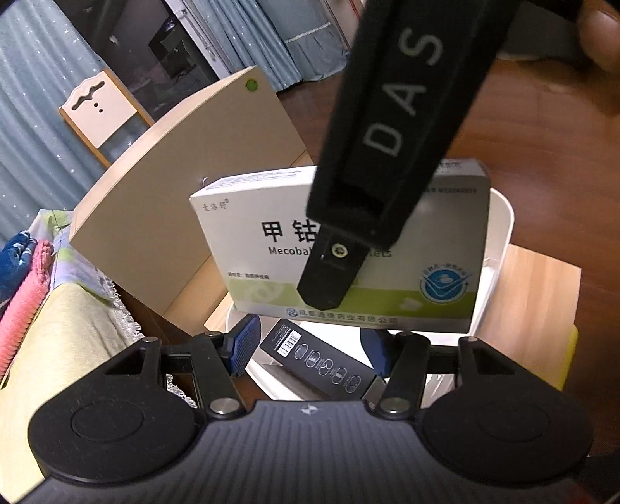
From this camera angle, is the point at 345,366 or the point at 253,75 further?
the point at 253,75

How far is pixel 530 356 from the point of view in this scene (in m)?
0.25

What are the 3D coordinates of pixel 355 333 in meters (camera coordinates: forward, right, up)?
(0.272, 0.041, -0.075)

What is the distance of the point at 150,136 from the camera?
1.416 feet

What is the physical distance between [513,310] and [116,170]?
64.2 cm

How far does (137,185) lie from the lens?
0.33 m

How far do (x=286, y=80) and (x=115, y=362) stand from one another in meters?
2.35

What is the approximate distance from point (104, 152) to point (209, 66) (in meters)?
1.14

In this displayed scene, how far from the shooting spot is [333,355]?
0.850ft

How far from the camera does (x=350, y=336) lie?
27.3 centimetres

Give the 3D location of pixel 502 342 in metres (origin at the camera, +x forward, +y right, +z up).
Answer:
(0.275, 0.220, -0.101)

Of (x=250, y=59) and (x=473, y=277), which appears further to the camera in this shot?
(x=250, y=59)

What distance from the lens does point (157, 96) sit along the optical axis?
2.12m

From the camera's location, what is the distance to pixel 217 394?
6.5 cm

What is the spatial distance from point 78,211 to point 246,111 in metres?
0.37

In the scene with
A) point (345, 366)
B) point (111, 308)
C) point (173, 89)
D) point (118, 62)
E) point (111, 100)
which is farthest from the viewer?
point (173, 89)

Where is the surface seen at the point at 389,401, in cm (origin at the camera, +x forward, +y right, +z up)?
(6.4, 1.9, -3.6)

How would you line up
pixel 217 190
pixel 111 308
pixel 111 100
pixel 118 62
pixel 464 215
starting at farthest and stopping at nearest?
1. pixel 118 62
2. pixel 111 100
3. pixel 111 308
4. pixel 217 190
5. pixel 464 215

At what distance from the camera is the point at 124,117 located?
123.5cm

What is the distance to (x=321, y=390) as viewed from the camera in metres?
0.24

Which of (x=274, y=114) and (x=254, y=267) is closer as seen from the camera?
(x=254, y=267)

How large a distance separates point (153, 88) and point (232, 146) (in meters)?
2.51

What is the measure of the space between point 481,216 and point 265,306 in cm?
9.8
